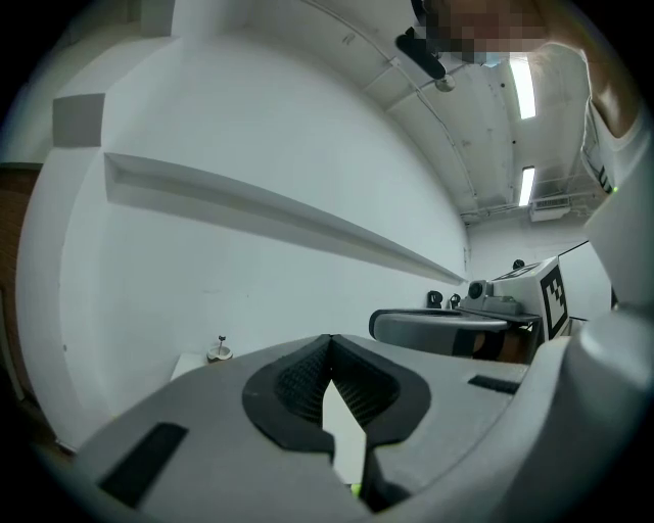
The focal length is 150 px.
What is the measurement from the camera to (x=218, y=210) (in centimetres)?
61.4

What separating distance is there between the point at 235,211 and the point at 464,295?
5364mm

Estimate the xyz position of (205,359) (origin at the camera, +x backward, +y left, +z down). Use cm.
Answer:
(-49.1, 53.5, 43.5)

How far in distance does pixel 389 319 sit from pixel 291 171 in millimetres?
777

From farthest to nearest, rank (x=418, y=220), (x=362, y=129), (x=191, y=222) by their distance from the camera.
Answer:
1. (x=418, y=220)
2. (x=362, y=129)
3. (x=191, y=222)

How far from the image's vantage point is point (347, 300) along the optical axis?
1023 mm

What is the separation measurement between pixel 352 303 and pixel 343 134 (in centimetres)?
121.8

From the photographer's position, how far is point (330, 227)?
38.62 inches

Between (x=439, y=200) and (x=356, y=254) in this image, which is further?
(x=439, y=200)

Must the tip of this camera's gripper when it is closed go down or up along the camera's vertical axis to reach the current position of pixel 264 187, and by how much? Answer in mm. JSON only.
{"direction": "up", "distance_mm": 361}

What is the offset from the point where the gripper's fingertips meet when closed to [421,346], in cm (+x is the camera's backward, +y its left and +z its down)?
(1.0, -6.3, 1.5)

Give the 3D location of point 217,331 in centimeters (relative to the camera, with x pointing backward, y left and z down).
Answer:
(-57.1, 50.9, 33.0)

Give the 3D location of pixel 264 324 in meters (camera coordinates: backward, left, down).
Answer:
(-0.699, 0.325, 0.326)

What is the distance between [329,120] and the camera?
33.93 inches

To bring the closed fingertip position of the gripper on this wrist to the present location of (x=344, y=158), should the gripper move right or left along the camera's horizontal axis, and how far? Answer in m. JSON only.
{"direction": "right", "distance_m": 0.093}

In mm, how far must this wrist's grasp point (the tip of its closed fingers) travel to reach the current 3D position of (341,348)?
17

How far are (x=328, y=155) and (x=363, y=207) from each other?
1.280 ft

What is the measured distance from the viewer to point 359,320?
1076 mm

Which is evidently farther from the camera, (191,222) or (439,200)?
(439,200)

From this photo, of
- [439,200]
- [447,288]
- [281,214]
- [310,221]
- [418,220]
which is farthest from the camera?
[447,288]

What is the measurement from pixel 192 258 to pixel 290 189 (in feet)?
1.78

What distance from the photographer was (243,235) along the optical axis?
680 mm

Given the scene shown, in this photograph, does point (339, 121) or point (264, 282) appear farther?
point (339, 121)

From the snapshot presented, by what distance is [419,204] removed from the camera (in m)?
1.56

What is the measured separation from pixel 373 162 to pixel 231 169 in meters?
1.03

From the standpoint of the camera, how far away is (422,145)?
6.208ft

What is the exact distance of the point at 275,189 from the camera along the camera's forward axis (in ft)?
2.07
